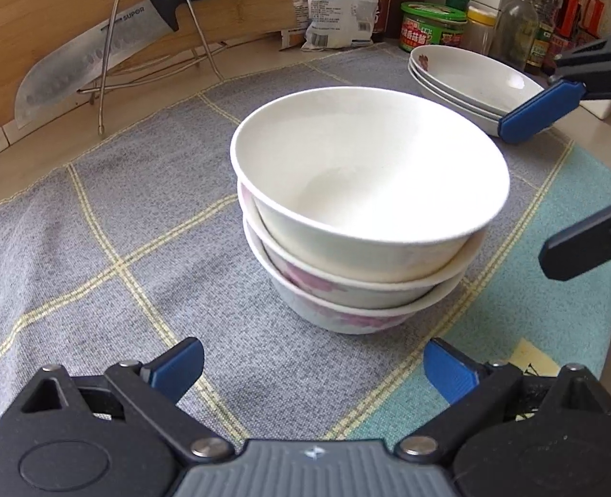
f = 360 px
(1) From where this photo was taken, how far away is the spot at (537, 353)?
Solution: Roughly 17.5 cm
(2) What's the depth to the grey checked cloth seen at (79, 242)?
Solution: Roughly 21.4 cm
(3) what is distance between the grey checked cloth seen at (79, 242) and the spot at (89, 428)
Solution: Roughly 19.9 cm
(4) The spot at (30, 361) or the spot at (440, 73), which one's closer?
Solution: The spot at (30, 361)
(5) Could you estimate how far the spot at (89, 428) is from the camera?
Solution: Roughly 5.7 cm
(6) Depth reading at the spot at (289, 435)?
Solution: Roughly 14.9 cm
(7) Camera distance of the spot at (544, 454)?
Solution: Roughly 4.6 cm
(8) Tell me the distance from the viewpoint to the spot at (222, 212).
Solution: Roughly 23.5 cm
